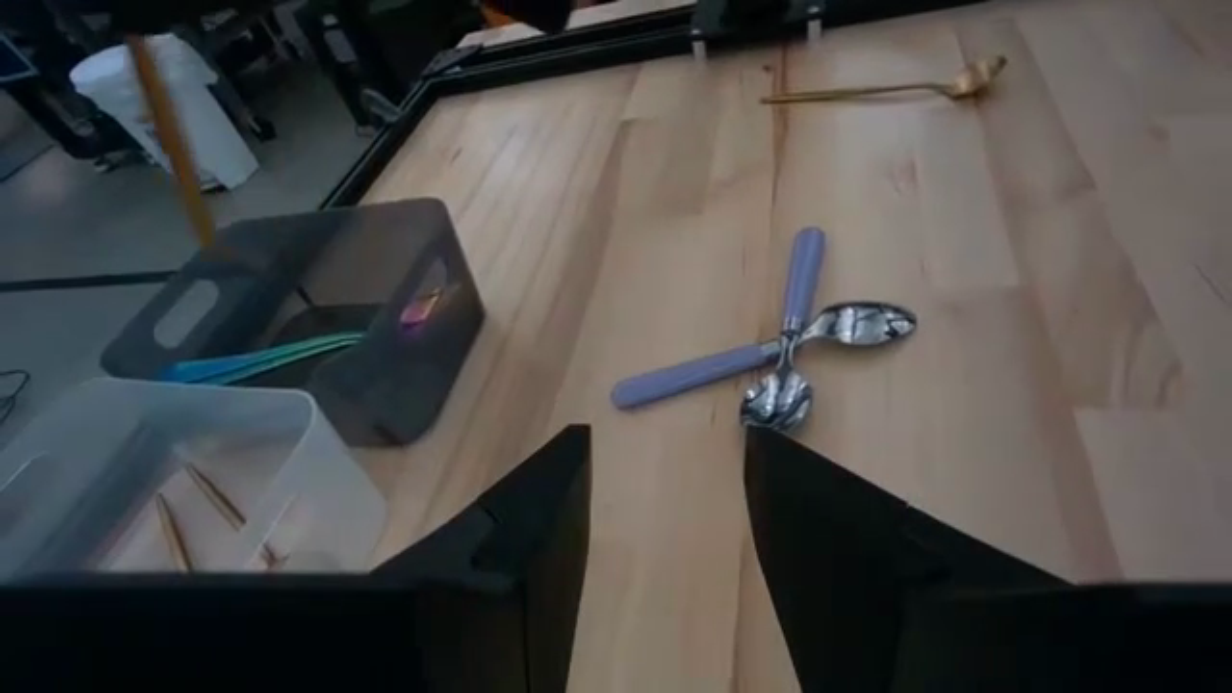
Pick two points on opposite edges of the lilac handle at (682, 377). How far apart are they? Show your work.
Real size ≈ 9.0 cm
Edges: (610, 398), (772, 352)
Size in the image = √((772 − 610)² + (398 − 352)²) = 168 px
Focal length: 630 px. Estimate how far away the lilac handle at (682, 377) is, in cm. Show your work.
Distance = focal length × real size / size in the image = 630 × 9.0 / 168 = 33.8 cm
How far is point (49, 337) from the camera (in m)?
2.39
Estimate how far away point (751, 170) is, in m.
0.46
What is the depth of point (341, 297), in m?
0.47
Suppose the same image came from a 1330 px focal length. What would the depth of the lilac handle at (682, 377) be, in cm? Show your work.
Distance = focal length × real size / size in the image = 1330 × 9.0 / 168 = 71.2 cm
